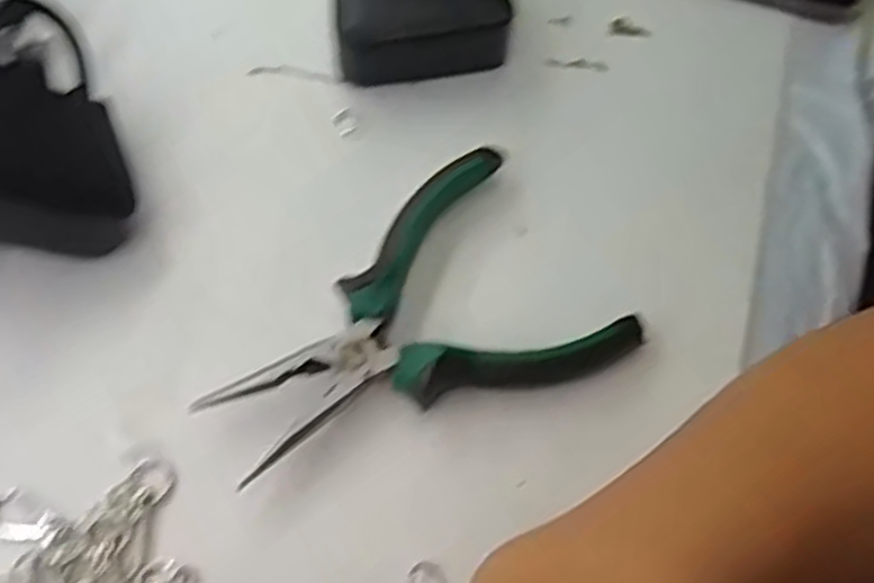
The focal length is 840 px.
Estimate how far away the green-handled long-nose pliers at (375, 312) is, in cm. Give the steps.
Edges: (192, 409), (503, 153)
Physical span across the view ≈ 14.7 cm
Apparent span = √((503 − 192)² + (409 − 153)²) = 403 px
Depth = focal length × physical span / apparent span = 840 × 14.7 / 403 = 30.6 cm
